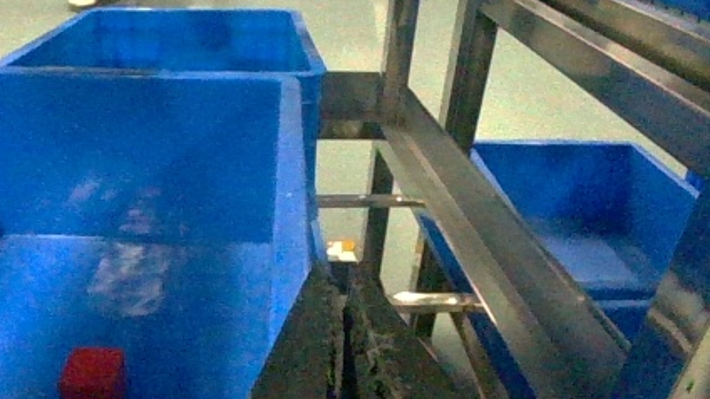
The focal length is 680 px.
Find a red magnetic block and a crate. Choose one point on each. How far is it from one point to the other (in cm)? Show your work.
Red magnetic block: at (91, 383), depth ≈ 42.3 cm
Crate: at (124, 193), depth ≈ 63.5 cm
Gap in the image plane ≈ 10.5 cm
Depth gap = 63.5 − 42.3 = 21.2 cm
Distance = √(gap in the image plane² + depth gap²) = √(10.5² + 21.2²) = 23.7 cm
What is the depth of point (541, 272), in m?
0.564
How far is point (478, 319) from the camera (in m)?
0.624
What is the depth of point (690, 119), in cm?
49.0
